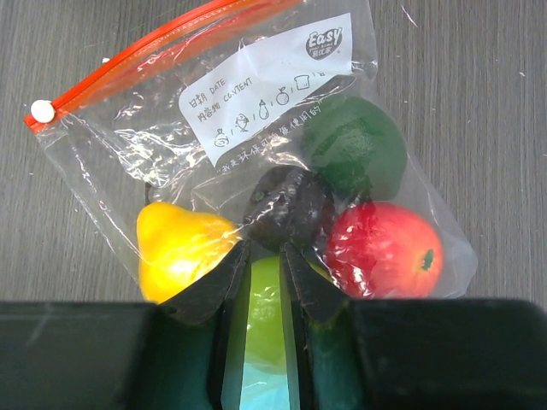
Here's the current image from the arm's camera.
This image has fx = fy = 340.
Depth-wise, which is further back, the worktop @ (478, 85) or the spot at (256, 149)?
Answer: The worktop @ (478, 85).
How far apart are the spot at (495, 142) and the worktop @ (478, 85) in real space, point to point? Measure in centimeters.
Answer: 5.5 centimeters.
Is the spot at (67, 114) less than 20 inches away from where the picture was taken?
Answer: Yes.
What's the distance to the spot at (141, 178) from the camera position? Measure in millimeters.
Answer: 268 millimeters.
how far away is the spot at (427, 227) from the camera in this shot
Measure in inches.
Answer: 8.8 inches.
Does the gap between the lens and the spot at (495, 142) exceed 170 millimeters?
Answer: Yes.
